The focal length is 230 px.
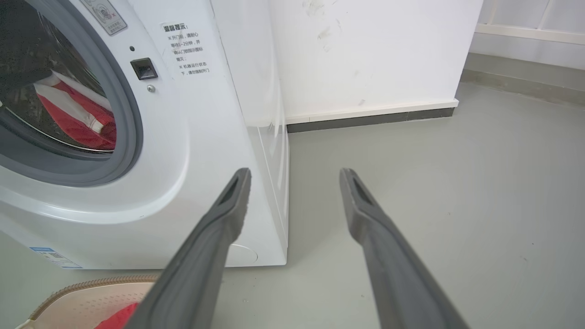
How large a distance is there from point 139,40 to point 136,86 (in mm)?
56

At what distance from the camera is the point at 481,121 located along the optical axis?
0.864 m

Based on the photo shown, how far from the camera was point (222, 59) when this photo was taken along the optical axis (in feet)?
0.735

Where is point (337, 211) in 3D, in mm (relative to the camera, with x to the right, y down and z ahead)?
(136, 143, 649)

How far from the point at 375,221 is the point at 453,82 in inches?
39.22

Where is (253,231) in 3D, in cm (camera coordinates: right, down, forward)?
(-7.1, 13.3, 42.6)

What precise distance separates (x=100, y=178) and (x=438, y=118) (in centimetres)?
109.9

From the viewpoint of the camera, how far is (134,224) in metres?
0.410

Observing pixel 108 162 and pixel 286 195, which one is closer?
pixel 108 162

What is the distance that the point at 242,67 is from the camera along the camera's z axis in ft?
0.933

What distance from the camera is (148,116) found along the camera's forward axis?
0.288 metres

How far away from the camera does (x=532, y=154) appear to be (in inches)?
27.91

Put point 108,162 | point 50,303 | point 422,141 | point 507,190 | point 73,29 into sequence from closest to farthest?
1. point 73,29
2. point 108,162
3. point 50,303
4. point 507,190
5. point 422,141

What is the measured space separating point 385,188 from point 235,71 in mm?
590

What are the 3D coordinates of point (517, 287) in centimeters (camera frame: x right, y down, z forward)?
(47.5, 26.4, 43.7)

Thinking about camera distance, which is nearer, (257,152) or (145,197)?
(257,152)

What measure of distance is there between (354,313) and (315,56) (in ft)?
2.511

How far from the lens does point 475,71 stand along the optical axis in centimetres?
108.8

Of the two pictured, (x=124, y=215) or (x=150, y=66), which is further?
(x=124, y=215)

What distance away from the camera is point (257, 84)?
37.3 cm

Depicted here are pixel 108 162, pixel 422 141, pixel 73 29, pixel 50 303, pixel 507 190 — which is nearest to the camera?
pixel 73 29

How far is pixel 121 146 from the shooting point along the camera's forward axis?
1.031ft

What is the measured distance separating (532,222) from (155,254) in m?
0.922
